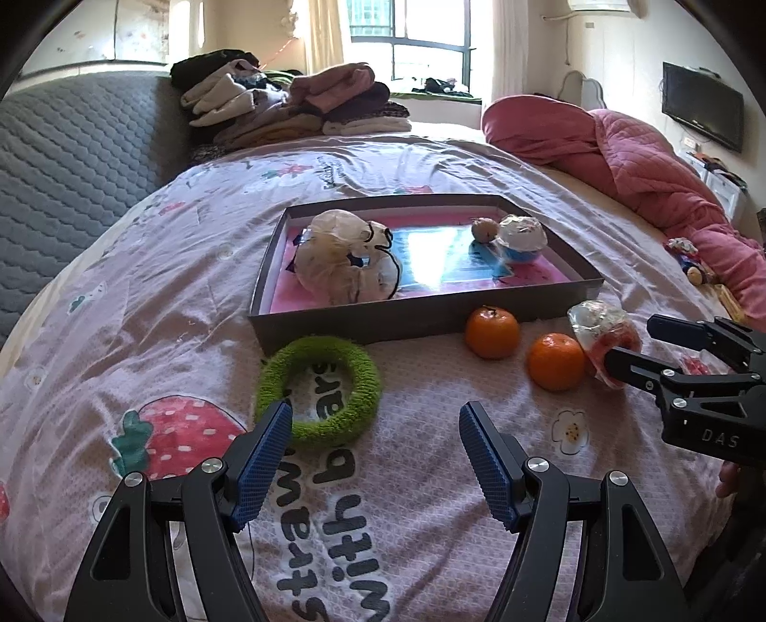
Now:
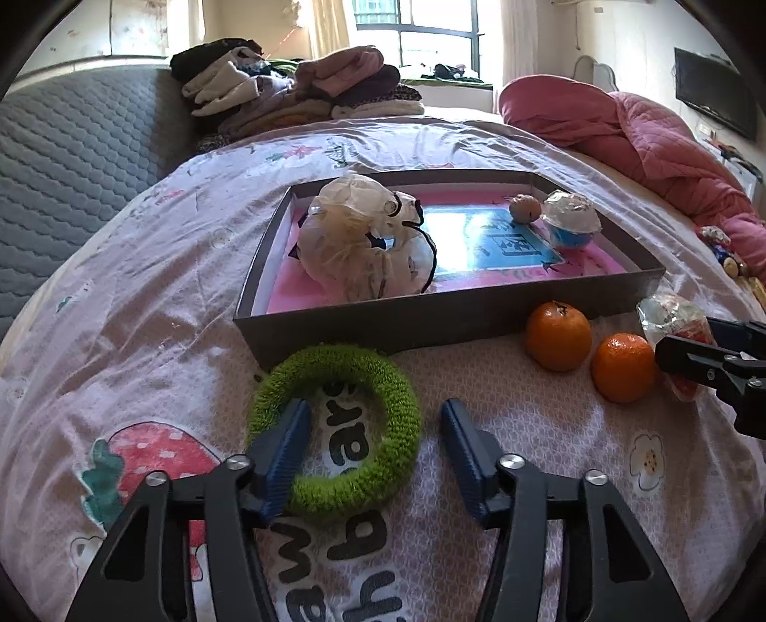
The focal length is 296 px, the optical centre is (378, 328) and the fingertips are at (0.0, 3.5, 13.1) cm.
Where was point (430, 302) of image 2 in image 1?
[393, 307]
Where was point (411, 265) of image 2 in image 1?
[380, 279]
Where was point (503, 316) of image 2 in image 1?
[455, 318]
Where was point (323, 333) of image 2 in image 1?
[313, 328]
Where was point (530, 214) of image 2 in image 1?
[487, 235]
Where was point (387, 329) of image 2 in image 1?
[361, 326]
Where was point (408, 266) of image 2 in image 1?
[377, 280]
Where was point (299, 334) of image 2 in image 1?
[294, 328]
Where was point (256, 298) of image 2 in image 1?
[262, 302]
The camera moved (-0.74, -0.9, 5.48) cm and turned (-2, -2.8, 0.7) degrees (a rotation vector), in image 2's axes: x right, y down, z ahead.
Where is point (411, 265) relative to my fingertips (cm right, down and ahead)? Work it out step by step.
Same point in image 1: (380, 279)
Lens distortion: small
Corrected for the turn = (380, 279) rotated by (2, 2.8, -0.7) degrees = (394, 268)
Disparity in x = 394 - 411 = -17 px
Pixels from centre = 394 - 378 = 16 px
Depth = (focal length * move right - pixels from centre * move ahead) / disparity = (296 * (-0.74) - 16 * 5.48) / (-17) = (-219.04 - 87.68) / (-17) = -306.72 / (-17) = 18.0 cm
Right of the camera = (x - centre x) * depth / focal length = (411 - 378) * 18.0 / 296 = 2.0 cm
Down from the camera = (y - centre y) * depth / focal length = (265 - 328) * 18.0 / 296 = -3.8 cm
Offset = (right, down, depth) - fingertips = (2.0, -3.8, 18.0) - (0.0, 3.5, 13.1) = (2.0, -7.3, 4.9) cm
Would closing now pinch that exact spot? no
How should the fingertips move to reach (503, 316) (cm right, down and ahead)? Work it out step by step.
Same point in image 1: (455, 318)
Lens distortion: too large to triangulate
Depth by eye ~ 14.6 cm
Right of the camera ~ 6.6 cm
Down from the camera ~ -0.6 cm
Offset = (right, down, depth) - fingertips = (6.6, -0.6, 14.6) - (0.0, 3.5, 13.1) = (6.6, -4.1, 1.5) cm
Would closing now pinch that exact spot? no
